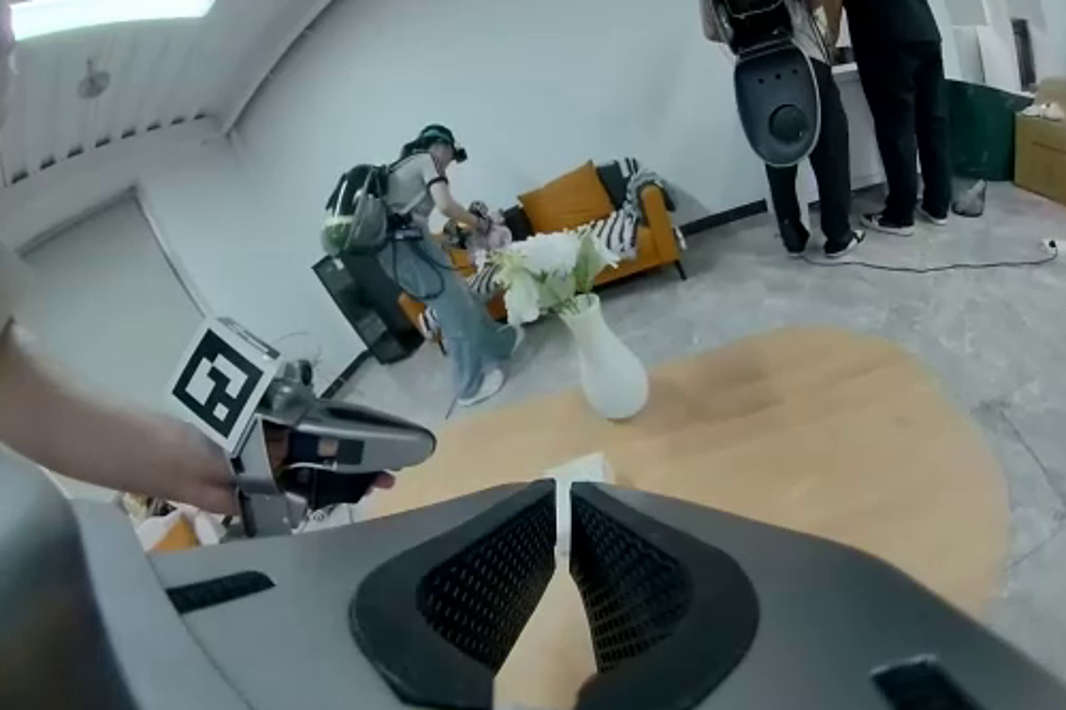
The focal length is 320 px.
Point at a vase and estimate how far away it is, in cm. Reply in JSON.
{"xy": [608, 365], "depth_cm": 44.9}
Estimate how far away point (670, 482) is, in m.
0.375
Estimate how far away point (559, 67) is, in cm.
162.0
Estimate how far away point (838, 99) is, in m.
0.878
